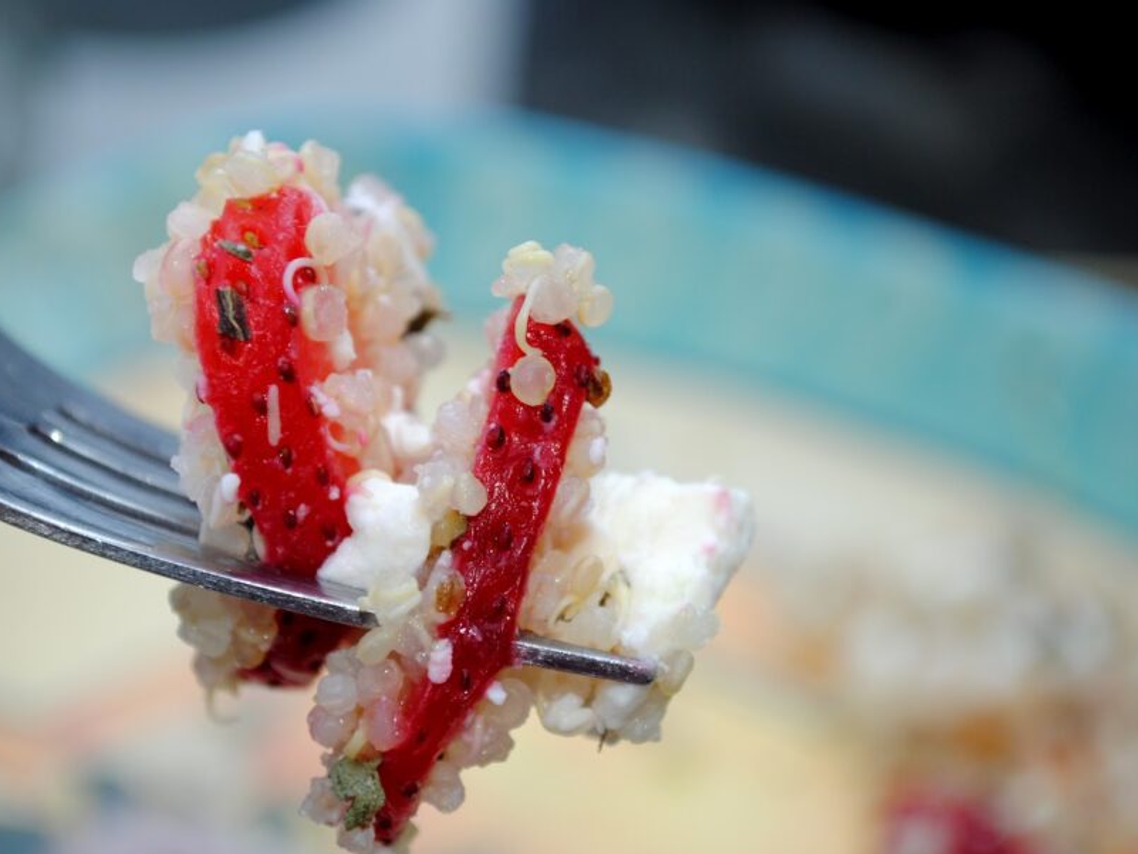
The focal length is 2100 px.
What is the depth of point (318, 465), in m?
0.13
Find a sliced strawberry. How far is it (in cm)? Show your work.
Position in the image: (490, 557)
Endpoints: (391, 841), (570, 326)
Apparent span = sqrt((570 - 391)^2 + (841 - 326)^2) = 545 px
True span: about 3.4 cm
Depth = focal length * true span / apparent span = 2100 * 3.4 / 545 = 13.1 cm
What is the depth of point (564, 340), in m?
0.13
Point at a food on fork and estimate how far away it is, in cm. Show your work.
Position in the image: (415, 488)
Endpoints: (218, 157), (561, 732)
Apparent span = sqrt((561 - 218)^2 + (732 - 157)^2) = 670 px
True span: about 4.2 cm
Depth = focal length * true span / apparent span = 2100 * 4.2 / 670 = 13.2 cm
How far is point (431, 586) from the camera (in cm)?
13.0
